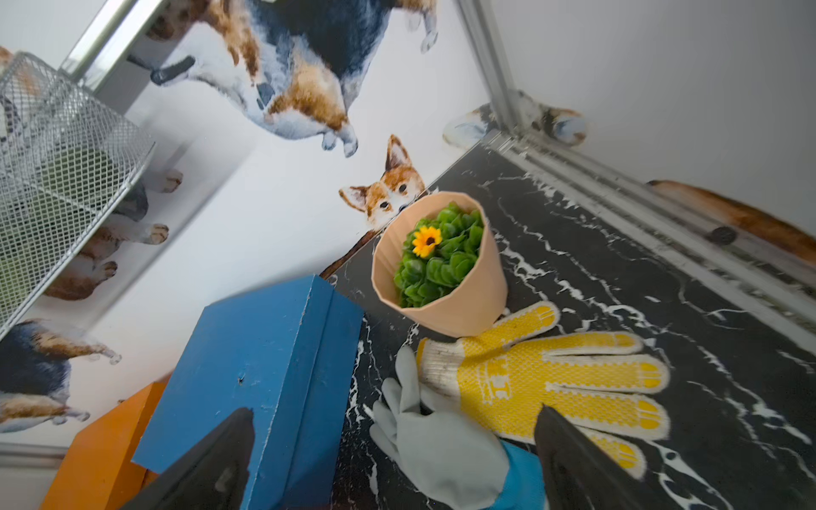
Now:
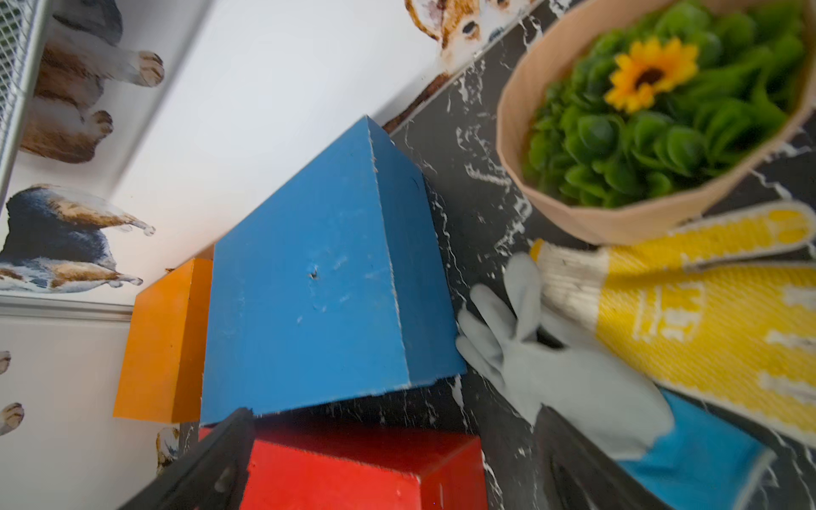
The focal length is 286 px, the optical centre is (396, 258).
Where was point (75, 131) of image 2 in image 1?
[84, 276]
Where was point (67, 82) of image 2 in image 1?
[94, 244]
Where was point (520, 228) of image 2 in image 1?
[416, 332]
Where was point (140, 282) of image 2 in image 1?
[87, 417]
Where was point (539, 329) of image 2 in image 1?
[421, 403]
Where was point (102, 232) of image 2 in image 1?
[69, 362]
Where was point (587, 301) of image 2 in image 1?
[450, 377]
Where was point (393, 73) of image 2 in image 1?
[336, 231]
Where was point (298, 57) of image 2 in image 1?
[267, 224]
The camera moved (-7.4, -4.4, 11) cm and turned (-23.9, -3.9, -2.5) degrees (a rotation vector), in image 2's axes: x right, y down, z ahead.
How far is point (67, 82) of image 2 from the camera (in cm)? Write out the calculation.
Same point in image 1: (94, 244)
Lens distortion: small, but non-square pixels can throw off triangulation
Depth ~ 32.7 cm
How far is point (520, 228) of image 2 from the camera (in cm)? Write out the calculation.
Same point in image 1: (416, 332)
Lens distortion: small
Without the rotation = (416, 332) rotated by (23.9, 3.9, 2.5) degrees = (435, 212)
Parallax in x = 435 - 520 = -85 px
Pixels from centre = 435 - 396 = 39 px
Depth = (focal length * move right - pixels from centre * move ahead) / parallax = (286 * (-7.4) - 39 * 11) / (-85) = (-2116.4 - 429) / (-85) = -2545.4 / (-85) = 29.9 cm
